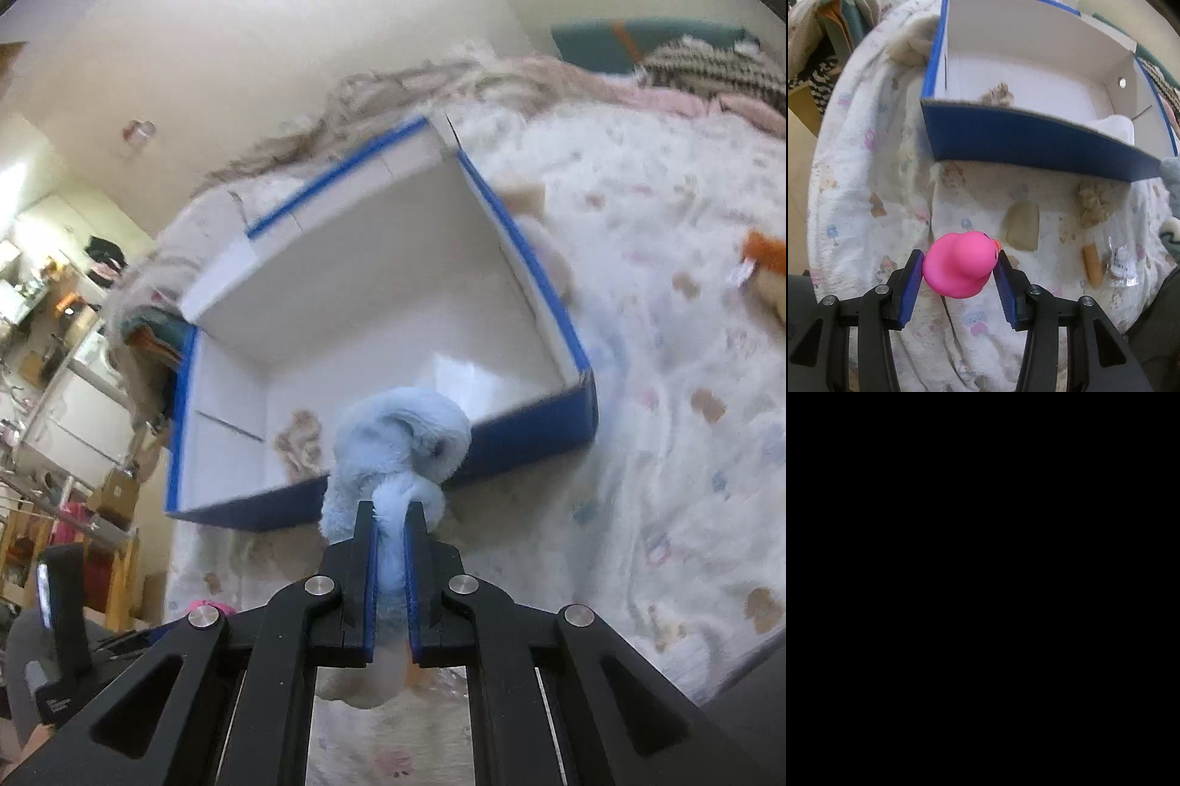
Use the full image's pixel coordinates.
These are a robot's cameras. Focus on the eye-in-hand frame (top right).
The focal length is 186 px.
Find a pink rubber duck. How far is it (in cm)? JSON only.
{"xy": [960, 265], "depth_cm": 9.7}
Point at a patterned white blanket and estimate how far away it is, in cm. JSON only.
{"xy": [854, 211], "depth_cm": 15.7}
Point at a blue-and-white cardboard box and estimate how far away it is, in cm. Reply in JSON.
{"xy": [1021, 141], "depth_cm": 14.0}
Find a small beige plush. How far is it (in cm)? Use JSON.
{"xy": [997, 95], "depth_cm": 20.4}
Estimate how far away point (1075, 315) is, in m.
0.059
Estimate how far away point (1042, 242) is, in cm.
18.2
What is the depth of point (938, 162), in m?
0.198
